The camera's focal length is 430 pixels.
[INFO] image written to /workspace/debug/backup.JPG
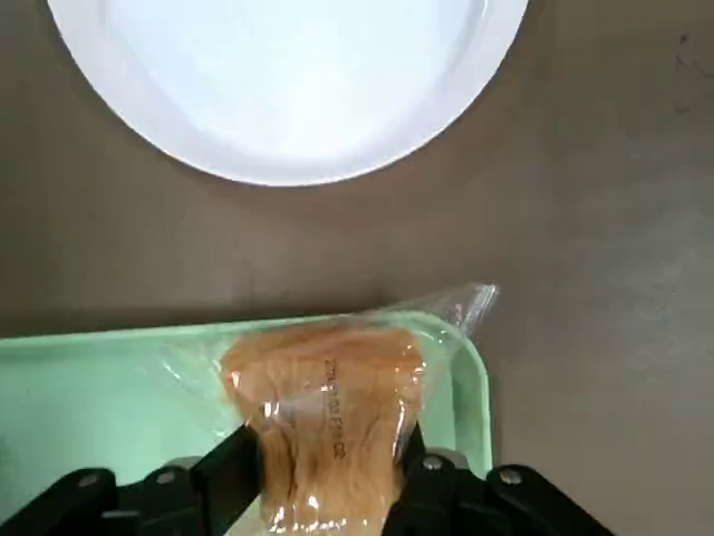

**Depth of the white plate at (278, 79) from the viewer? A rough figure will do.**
18 cm

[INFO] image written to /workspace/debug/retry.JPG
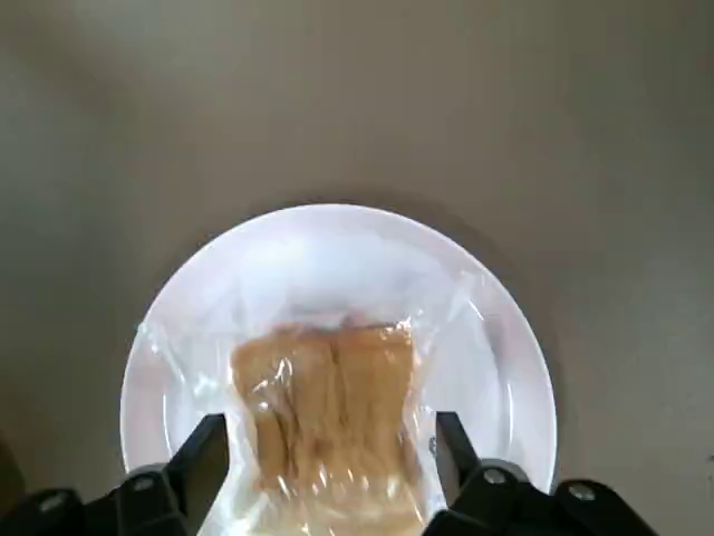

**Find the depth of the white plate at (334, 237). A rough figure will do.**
19 cm

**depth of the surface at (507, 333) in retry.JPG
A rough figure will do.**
18 cm

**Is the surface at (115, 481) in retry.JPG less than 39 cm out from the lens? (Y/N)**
Y

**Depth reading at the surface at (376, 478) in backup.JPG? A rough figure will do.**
14 cm

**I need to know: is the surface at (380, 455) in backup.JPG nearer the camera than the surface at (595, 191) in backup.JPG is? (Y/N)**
Y

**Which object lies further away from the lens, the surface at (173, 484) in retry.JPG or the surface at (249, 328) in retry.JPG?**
The surface at (249, 328) in retry.JPG

